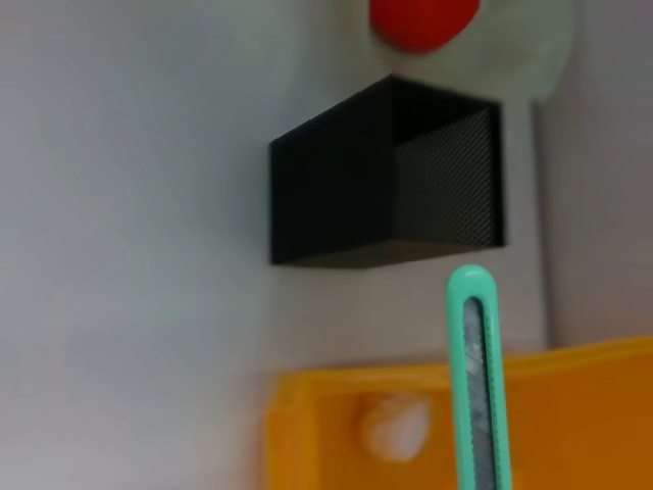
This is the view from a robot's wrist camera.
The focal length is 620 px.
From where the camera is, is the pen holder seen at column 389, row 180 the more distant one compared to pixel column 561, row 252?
No.
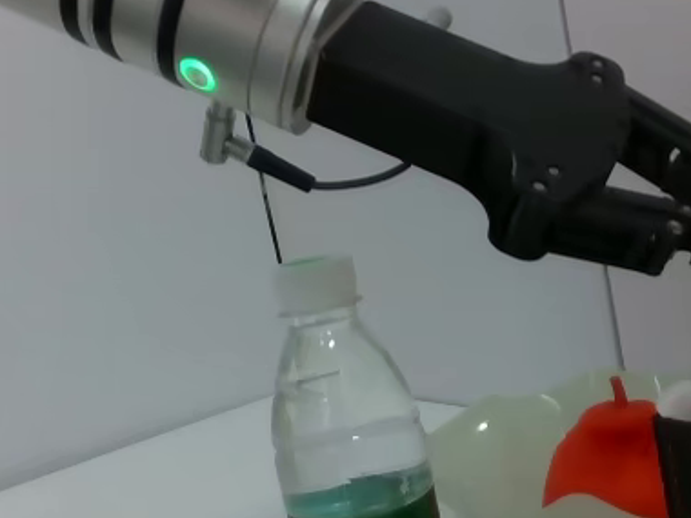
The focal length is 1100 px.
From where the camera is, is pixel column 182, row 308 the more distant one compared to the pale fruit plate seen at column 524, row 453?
Yes.
